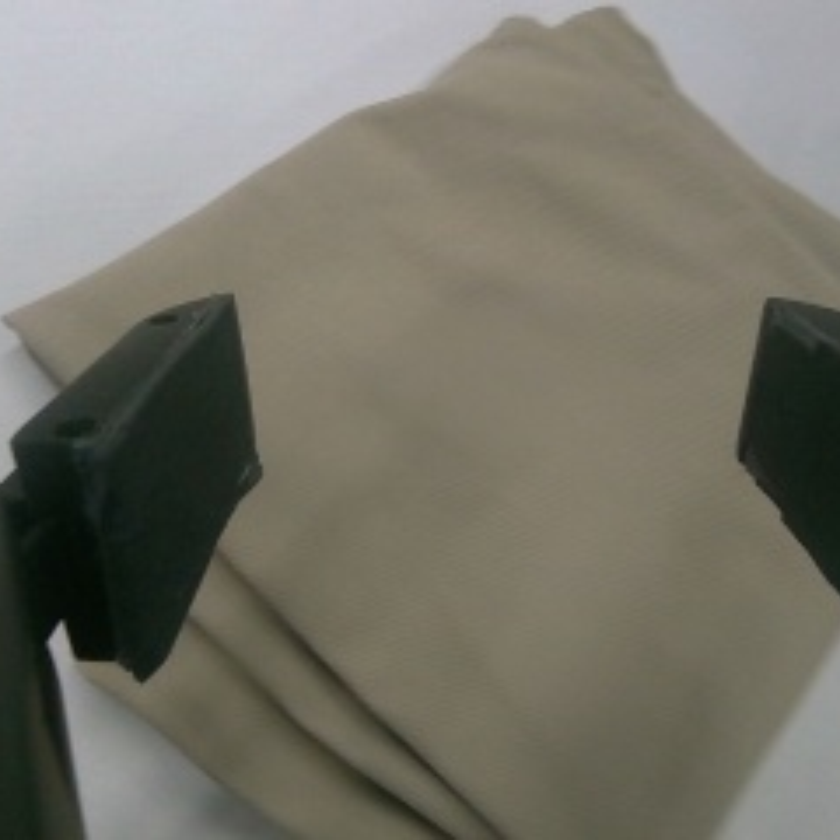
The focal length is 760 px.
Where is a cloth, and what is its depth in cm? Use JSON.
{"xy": [526, 456], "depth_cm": 15.9}
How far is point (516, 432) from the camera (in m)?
0.161
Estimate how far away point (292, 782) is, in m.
0.136
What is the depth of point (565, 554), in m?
0.149
